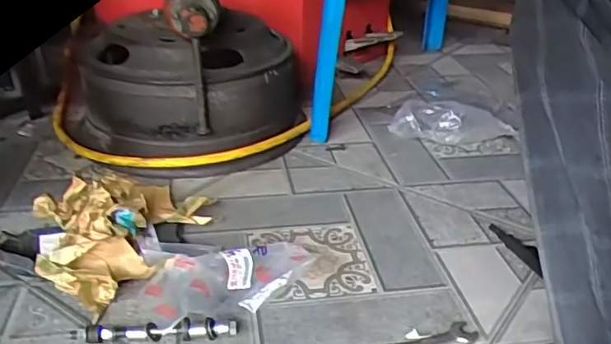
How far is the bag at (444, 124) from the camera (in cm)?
110.8
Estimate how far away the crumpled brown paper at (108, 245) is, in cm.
77.0
